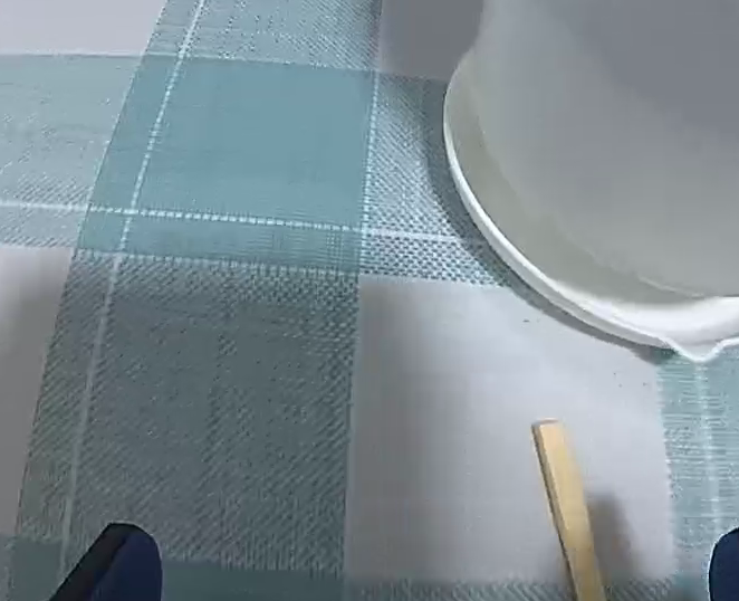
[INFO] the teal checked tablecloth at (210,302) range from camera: 15.5 cm
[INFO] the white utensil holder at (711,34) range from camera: 8.2 cm
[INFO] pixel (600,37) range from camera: 9.9 cm
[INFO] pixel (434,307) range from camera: 15.9 cm
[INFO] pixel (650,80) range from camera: 9.7 cm
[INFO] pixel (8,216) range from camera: 16.1 cm
